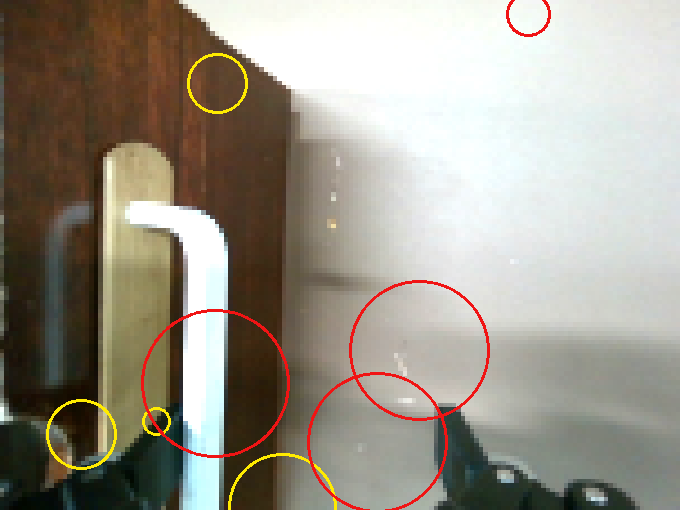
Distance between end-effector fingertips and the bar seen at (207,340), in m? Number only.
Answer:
0.058
